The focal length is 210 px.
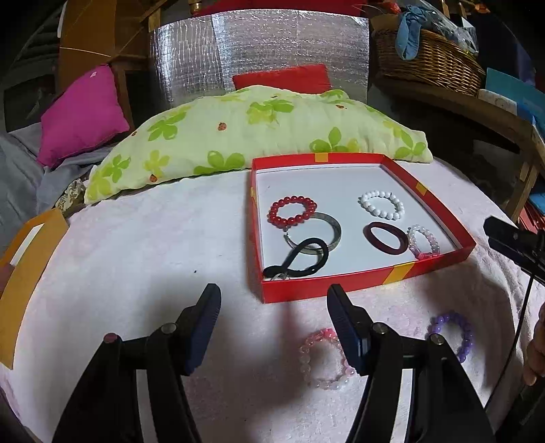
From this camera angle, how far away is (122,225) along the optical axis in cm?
28.0

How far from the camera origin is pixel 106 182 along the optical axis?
1.132 ft

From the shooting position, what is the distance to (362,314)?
86mm

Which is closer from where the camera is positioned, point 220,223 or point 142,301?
point 142,301

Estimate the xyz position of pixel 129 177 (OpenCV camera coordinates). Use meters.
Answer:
(-0.302, -0.117, 0.353)

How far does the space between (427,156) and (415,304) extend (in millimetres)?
472

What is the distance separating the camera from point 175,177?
1.243 feet

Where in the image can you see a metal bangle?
(336, 232)

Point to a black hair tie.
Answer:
(300, 262)

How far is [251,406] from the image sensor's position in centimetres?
11.0

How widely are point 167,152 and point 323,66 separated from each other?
81.3 cm

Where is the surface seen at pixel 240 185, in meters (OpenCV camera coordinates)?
(-0.053, -0.080, 0.342)

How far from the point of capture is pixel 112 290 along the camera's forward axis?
7.20 inches

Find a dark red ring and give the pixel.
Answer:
(385, 238)

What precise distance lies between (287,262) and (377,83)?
40.94 inches

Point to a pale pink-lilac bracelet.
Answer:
[422, 240]

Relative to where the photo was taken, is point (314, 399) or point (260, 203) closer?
point (314, 399)

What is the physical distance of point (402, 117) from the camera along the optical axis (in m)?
0.830

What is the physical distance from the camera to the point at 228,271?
0.207 metres

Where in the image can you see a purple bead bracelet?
(453, 336)

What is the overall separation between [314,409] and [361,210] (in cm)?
23.5

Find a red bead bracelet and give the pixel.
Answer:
(293, 212)

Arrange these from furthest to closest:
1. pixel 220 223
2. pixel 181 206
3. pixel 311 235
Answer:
pixel 181 206
pixel 220 223
pixel 311 235
